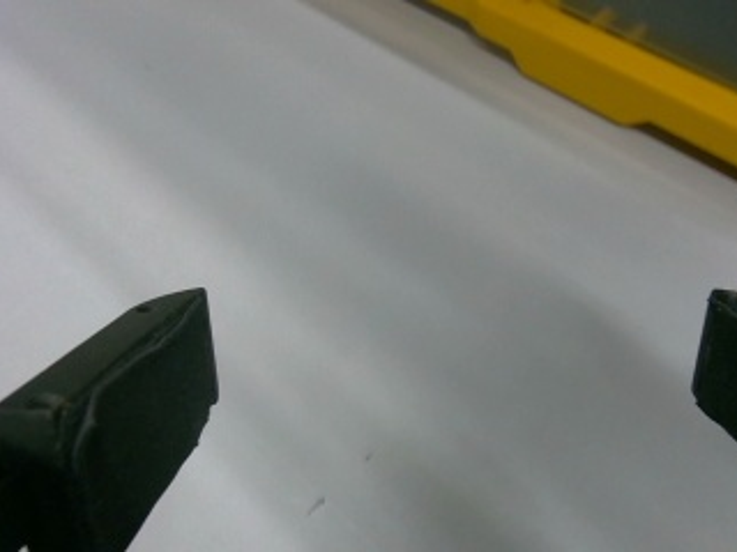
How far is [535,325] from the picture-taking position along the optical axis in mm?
160

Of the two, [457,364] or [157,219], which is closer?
[457,364]

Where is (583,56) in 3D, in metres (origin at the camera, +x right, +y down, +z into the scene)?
(0.082, -0.084, 0.184)

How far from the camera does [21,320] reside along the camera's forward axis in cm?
17.9

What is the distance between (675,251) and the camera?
16.8cm

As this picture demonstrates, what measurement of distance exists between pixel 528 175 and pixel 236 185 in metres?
0.11

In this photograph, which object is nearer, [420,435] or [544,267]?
[420,435]

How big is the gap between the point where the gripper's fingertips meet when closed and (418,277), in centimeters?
6.2

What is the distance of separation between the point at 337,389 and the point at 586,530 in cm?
8.1

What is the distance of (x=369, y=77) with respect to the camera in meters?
0.22

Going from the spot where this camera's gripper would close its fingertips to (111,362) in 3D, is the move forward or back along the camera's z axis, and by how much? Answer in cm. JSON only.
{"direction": "back", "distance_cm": 4.4}

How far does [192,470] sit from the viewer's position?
15.0 cm

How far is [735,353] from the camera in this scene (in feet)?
0.25

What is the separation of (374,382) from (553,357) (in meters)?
0.06

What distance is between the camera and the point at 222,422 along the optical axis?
0.16 metres

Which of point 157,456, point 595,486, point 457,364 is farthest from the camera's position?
point 457,364

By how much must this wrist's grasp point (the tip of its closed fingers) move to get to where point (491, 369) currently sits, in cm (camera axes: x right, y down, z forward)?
(2.0, 2.3, 4.4)

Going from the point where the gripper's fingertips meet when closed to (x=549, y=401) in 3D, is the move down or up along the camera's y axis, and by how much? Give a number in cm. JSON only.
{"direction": "down", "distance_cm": 3.2}

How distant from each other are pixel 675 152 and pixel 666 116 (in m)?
0.02

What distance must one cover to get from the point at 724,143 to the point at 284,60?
18.4 centimetres

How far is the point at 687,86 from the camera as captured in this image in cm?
16.9

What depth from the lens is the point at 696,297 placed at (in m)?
0.16

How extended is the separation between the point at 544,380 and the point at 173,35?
0.23m

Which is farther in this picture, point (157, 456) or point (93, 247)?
point (93, 247)

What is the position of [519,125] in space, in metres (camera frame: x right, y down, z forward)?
(0.062, -0.062, 0.201)

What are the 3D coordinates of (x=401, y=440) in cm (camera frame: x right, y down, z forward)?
(1.0, 4.9, 14.8)

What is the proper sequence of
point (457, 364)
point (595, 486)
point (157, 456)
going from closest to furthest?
point (157, 456)
point (595, 486)
point (457, 364)
